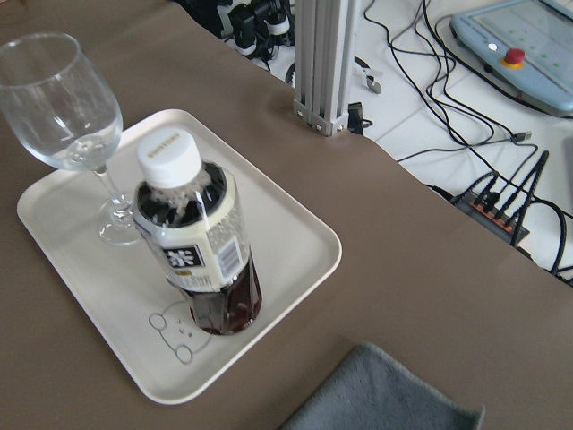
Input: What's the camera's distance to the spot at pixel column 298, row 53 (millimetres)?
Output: approximately 449 millimetres
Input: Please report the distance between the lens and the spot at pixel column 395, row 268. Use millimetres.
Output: approximately 400 millimetres
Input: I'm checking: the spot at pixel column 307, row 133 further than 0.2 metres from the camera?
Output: yep
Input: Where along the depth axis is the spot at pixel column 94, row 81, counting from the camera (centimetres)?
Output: approximately 30.0 centimetres
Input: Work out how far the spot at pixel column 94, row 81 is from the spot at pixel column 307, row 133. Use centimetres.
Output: approximately 26.3 centimetres
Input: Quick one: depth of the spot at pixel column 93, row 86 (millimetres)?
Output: approximately 298 millimetres
